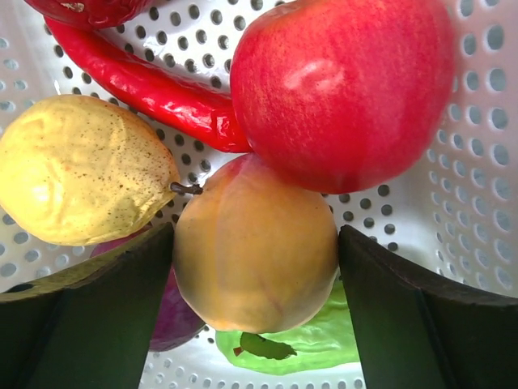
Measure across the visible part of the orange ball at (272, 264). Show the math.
Physical span ~ 7.2 cm
Edges: (183, 211), (328, 297)
Span in pixels = sqrt((328 - 183)**2 + (297 - 211)**2) = 169 px
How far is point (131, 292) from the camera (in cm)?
10.2
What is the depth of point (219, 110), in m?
0.145
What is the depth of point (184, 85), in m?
0.151
